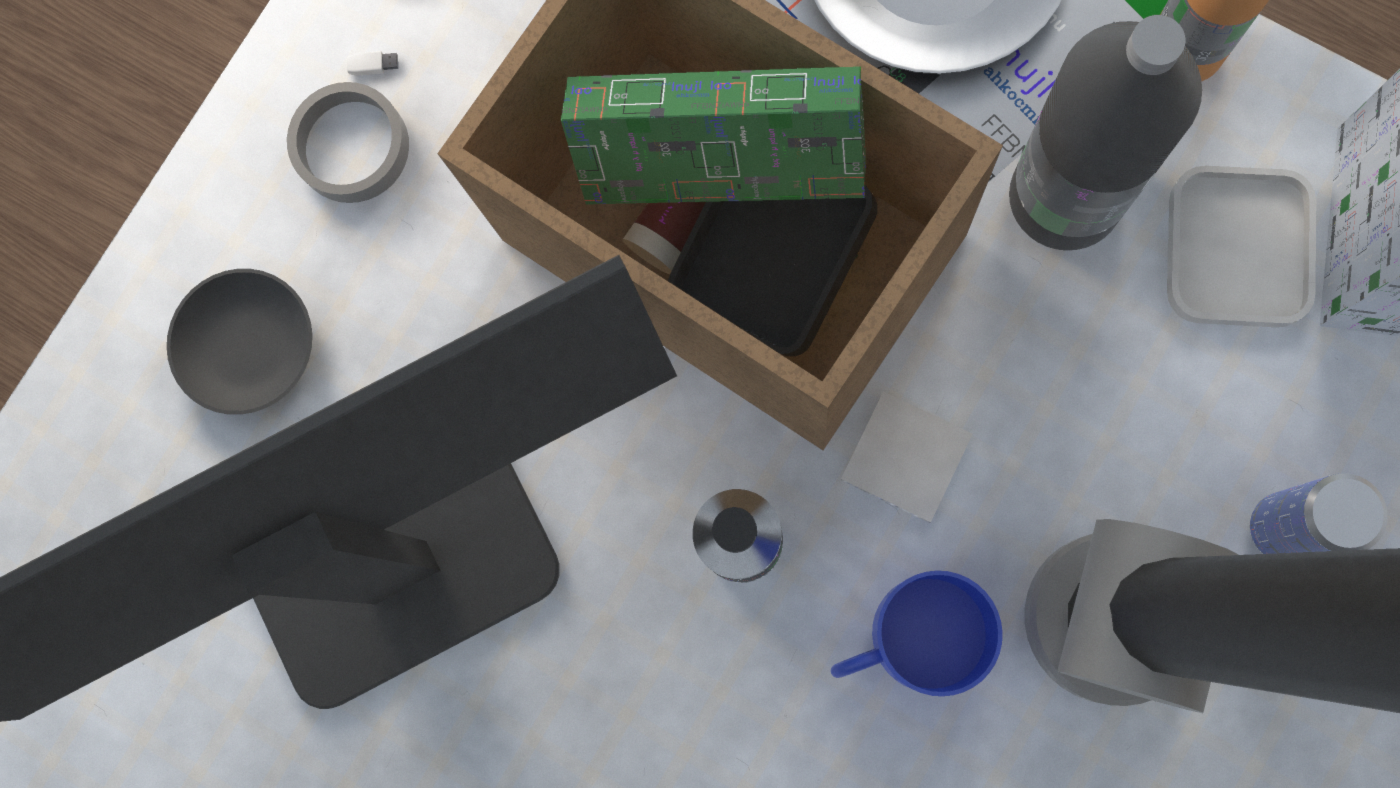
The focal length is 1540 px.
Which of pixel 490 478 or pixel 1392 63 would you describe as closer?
pixel 490 478

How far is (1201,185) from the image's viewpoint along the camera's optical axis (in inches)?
46.38

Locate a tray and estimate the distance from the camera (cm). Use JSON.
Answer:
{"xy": [774, 263], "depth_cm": 114.2}

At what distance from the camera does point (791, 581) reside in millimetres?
1154

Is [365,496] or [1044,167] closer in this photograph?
[365,496]

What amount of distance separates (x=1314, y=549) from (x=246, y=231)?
828 millimetres

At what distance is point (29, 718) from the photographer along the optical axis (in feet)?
3.86

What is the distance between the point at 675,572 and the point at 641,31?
41.1cm

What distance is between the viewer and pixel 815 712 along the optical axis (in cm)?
113.8

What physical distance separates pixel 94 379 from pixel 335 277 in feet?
0.68

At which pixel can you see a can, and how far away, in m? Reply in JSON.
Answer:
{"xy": [1320, 517], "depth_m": 1.005}

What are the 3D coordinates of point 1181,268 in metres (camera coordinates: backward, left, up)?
(-1.169, -0.365, 0.095)

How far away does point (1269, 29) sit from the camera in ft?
3.93

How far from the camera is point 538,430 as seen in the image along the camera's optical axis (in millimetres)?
1002

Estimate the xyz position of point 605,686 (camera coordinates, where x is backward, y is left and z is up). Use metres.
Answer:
(-1.151, 0.070, -0.218)

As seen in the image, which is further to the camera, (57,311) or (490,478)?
(57,311)

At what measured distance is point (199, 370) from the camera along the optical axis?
120.2cm

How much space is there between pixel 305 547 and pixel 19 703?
0.856 ft

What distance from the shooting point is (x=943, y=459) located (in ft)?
3.78
